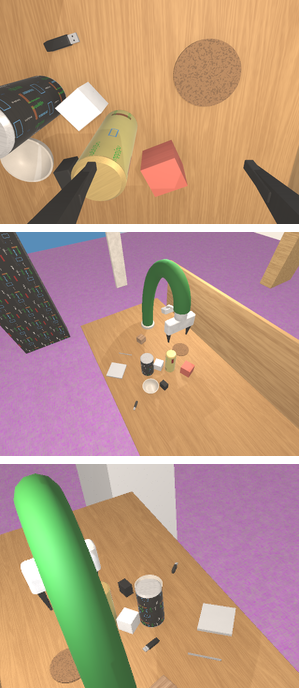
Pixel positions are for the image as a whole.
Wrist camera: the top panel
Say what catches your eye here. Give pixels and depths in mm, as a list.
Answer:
- can (109, 155): 180 mm
- plug (61, 42): 257 mm
- cube (163, 168): 271 mm
- coaster (207, 72): 270 mm
- bowl (29, 161): 330 mm
- block (82, 106): 251 mm

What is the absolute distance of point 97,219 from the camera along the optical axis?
0.378 meters

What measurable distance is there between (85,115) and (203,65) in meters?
0.176

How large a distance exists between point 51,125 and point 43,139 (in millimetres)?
33

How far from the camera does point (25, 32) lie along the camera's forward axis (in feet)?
0.862

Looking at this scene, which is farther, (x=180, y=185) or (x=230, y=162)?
(x=230, y=162)

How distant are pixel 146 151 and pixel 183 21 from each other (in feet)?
0.663

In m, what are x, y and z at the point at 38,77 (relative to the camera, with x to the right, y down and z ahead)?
(-0.153, -0.048, 0.268)

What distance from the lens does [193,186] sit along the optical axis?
1.132 ft

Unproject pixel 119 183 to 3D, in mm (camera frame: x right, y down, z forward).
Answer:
(-28, 68, 180)

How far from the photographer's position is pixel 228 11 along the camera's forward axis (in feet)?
0.807

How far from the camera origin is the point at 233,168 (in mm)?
330

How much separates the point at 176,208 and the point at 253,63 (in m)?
0.289

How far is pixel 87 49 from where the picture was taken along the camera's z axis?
26.8 centimetres

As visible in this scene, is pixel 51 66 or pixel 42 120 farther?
pixel 51 66

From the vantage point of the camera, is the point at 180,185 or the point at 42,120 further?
the point at 180,185

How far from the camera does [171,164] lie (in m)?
0.268

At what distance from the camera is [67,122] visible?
30.8cm
